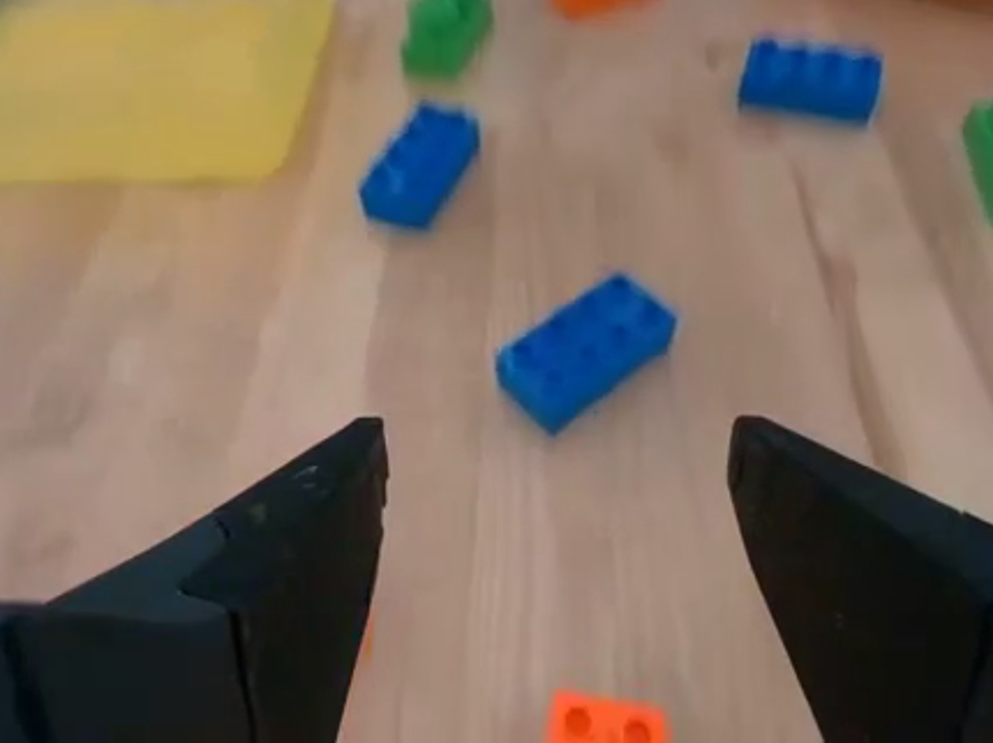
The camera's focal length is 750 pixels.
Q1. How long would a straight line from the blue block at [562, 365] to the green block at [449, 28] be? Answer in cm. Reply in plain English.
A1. The actual distance between the blue block at [562, 365] and the green block at [449, 28] is close to 22.7 cm.

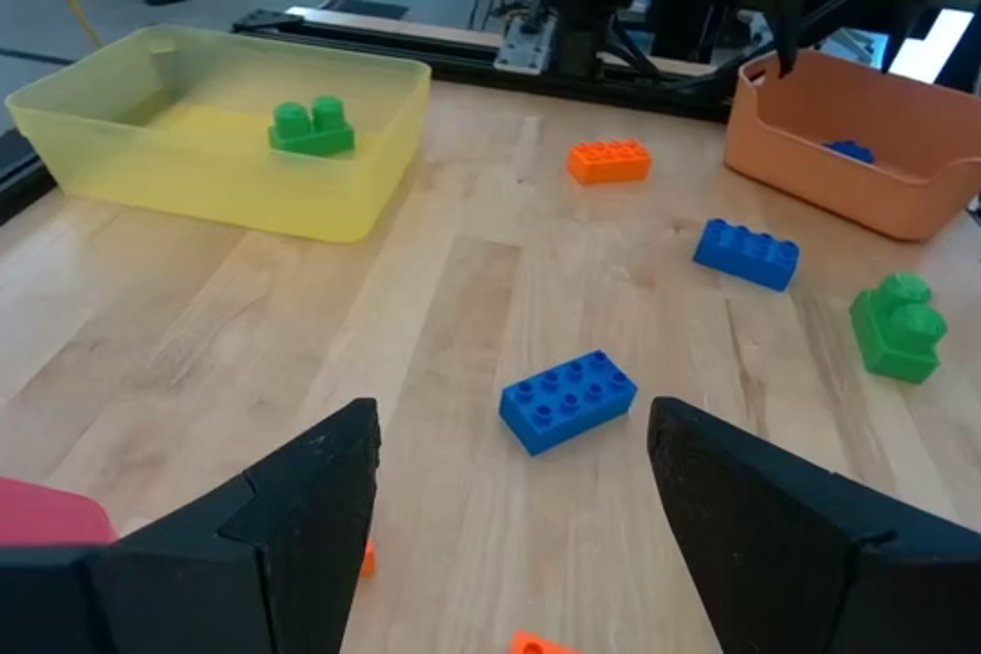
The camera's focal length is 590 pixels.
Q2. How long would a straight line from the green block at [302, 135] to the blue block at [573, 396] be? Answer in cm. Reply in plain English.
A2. The actual distance between the green block at [302, 135] and the blue block at [573, 396] is close to 32.0 cm.

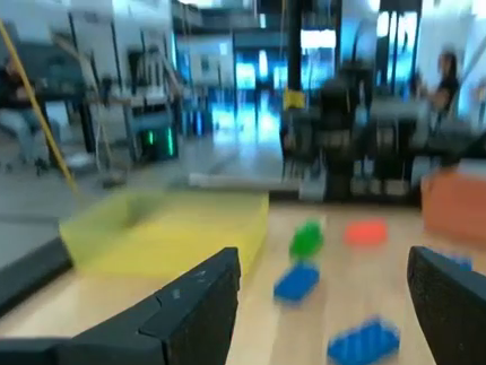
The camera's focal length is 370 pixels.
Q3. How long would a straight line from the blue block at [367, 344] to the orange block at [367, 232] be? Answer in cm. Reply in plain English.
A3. The actual distance between the blue block at [367, 344] and the orange block at [367, 232] is close to 27.9 cm.

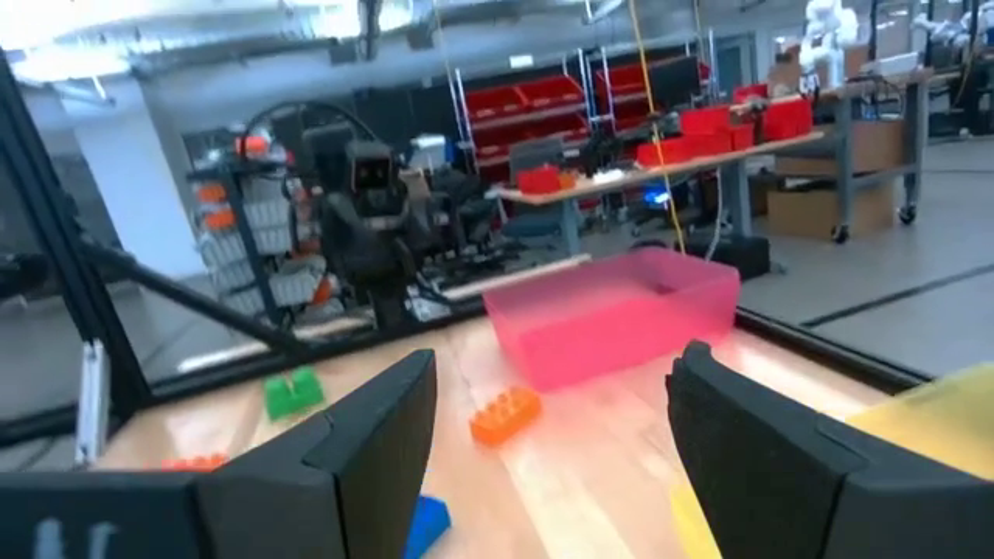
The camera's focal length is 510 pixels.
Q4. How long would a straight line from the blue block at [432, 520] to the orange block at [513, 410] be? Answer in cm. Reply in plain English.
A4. The actual distance between the blue block at [432, 520] and the orange block at [513, 410] is close to 13.1 cm.

